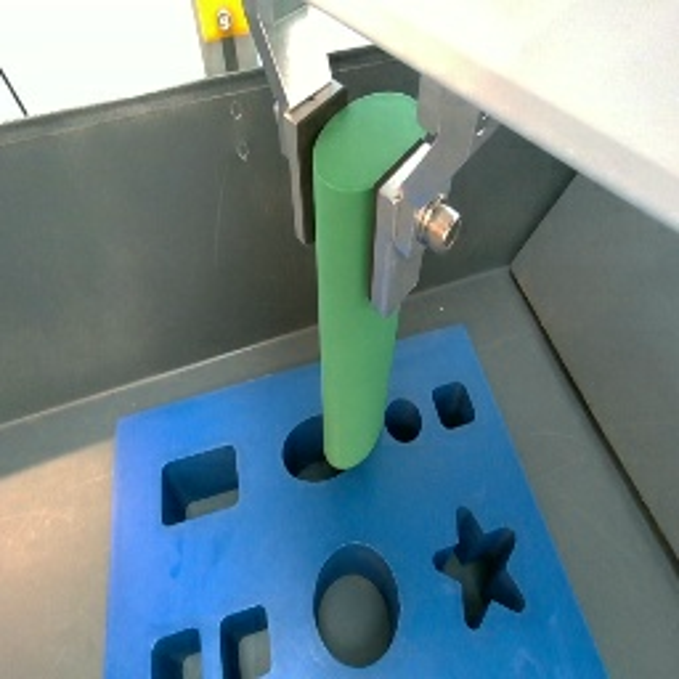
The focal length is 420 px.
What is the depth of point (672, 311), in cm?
27.7
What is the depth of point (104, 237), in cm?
27.0
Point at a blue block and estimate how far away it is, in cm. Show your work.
Location: (446, 481)
Opposite edges: (115, 503), (534, 503)
Size in the image = 534 - 115 = 419 px
Actual size ~ 23.6 cm
Depth = focal length * actual size / size in the image = 420 * 23.6 / 419 = 23.7 cm
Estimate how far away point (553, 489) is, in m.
0.29
